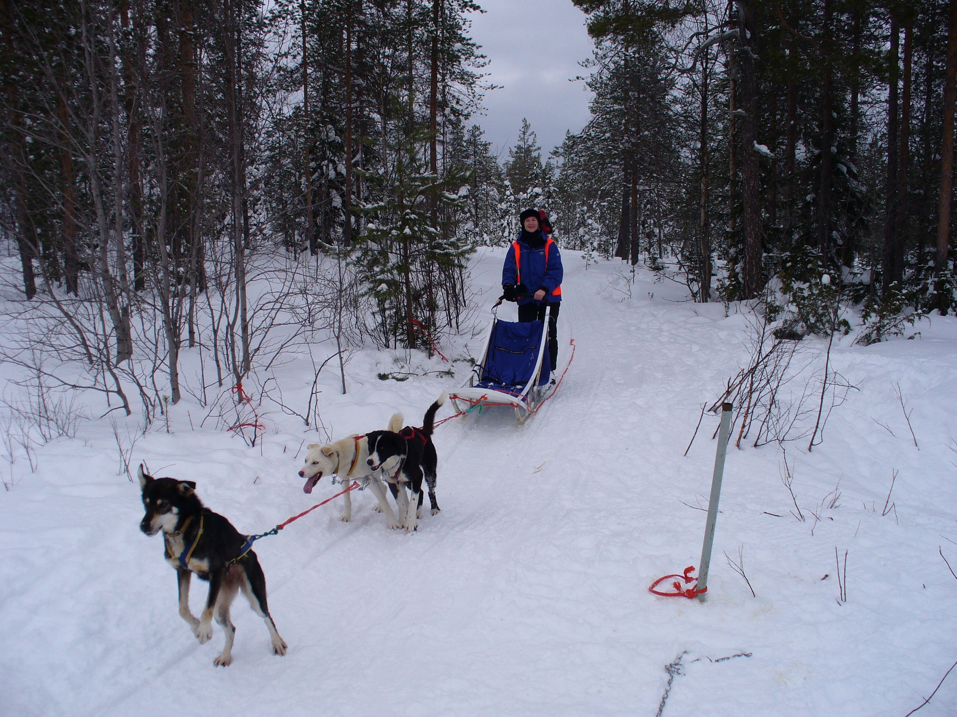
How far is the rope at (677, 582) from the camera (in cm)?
481.5
